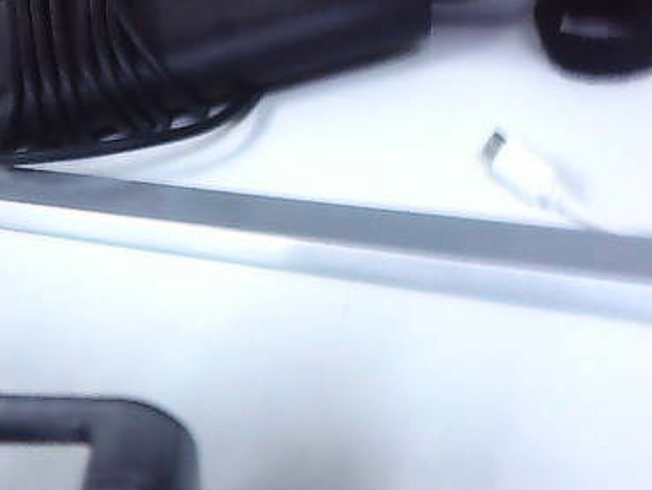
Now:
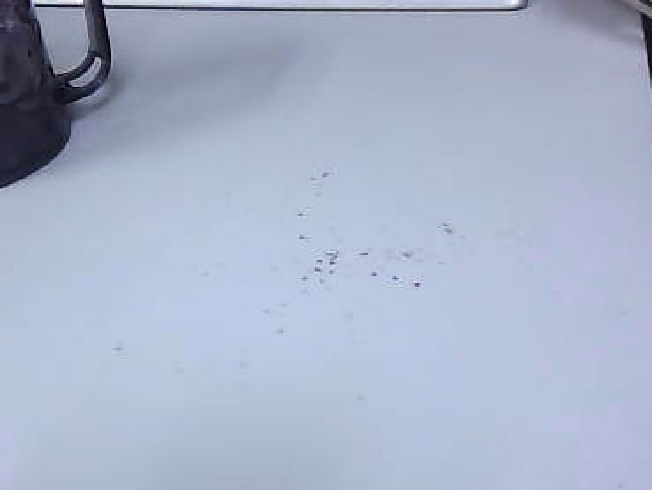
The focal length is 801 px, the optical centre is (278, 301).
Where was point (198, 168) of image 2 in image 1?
out of view
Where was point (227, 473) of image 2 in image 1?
out of view
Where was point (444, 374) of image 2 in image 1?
out of view
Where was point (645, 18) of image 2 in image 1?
out of view
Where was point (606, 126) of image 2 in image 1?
out of view
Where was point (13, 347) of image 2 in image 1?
out of view
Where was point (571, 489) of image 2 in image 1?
out of view
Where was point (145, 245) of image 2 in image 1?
out of view
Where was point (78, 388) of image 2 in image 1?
out of view
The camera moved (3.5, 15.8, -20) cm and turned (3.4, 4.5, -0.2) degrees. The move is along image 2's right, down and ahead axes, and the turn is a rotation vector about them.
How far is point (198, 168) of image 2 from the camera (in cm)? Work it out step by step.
Match in image 1: out of view, so can't triangulate
Depth by eye ~ 28.8 cm
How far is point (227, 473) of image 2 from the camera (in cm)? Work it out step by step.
Match in image 1: out of view, so can't triangulate
Depth by eye ~ 18.6 cm
